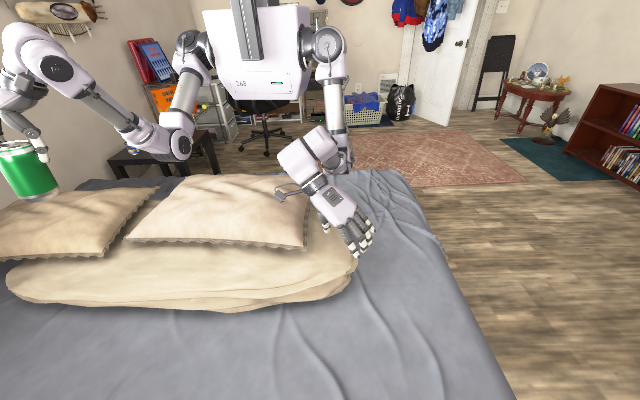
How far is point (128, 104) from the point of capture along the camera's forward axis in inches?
78.72

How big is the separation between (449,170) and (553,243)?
94.9cm

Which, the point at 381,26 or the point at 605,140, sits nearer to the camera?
the point at 605,140

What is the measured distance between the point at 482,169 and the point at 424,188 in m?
0.65

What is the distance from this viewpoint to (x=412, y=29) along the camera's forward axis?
10.284 feet

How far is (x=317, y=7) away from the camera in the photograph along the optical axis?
3025mm

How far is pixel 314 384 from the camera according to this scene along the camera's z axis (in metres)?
0.67

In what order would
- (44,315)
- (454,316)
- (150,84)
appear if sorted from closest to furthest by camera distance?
(454,316) < (44,315) < (150,84)

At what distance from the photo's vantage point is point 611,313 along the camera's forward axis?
1.19 m

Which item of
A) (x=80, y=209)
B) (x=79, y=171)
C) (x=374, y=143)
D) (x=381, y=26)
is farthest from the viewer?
(x=381, y=26)

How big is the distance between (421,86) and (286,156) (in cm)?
336.4

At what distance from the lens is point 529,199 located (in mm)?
1920

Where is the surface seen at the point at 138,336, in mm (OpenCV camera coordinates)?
(-554, 417, 788)

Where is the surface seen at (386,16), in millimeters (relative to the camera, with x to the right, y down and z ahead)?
(792, -2185, 3073)

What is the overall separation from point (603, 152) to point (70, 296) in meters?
3.74

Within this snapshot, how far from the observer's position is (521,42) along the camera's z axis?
10.580ft

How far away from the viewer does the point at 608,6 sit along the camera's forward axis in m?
2.28

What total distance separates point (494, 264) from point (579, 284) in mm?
380

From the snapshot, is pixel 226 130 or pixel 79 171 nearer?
pixel 79 171

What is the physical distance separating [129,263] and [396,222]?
104.1 cm

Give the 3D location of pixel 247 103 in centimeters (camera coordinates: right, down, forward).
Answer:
(-67.8, -90.3, 241.4)

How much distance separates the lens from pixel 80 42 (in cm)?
161.9

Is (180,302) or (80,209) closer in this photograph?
(180,302)
